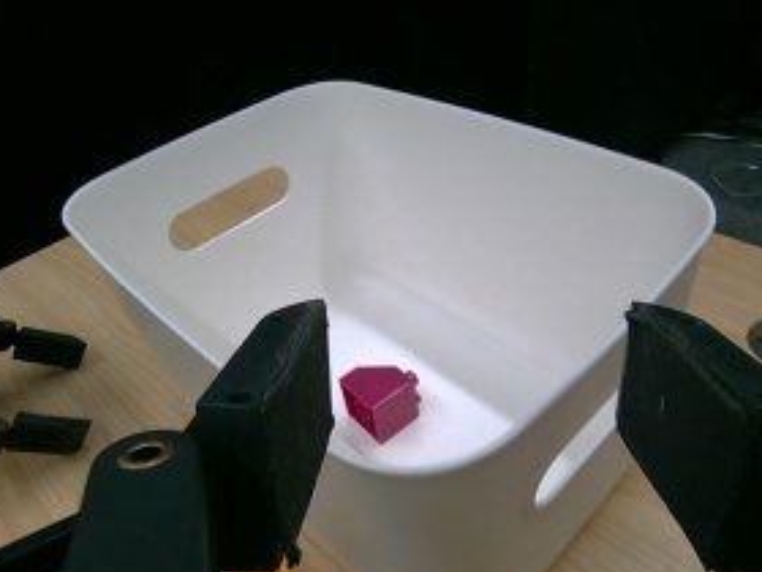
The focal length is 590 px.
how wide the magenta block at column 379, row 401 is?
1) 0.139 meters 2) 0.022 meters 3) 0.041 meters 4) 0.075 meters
3
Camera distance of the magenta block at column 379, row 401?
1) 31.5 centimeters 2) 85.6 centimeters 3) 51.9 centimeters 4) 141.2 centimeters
1
